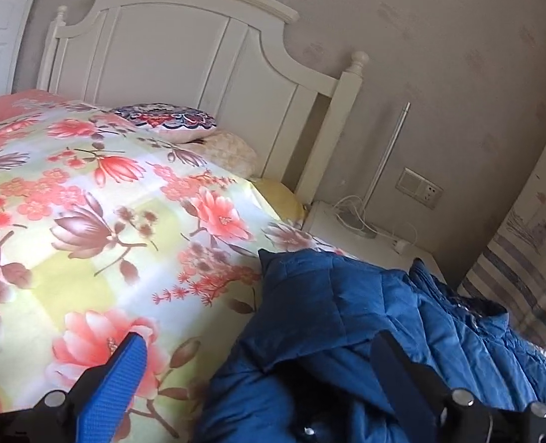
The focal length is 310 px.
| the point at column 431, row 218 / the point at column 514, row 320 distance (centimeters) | 49.7 |
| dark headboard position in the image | Can't see any dark headboard. |
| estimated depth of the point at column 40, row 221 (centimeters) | 17.6 |
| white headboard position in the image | column 185, row 55 |
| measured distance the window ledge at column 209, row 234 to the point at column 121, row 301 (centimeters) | No window ledge in this image. |
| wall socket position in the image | column 419, row 187 |
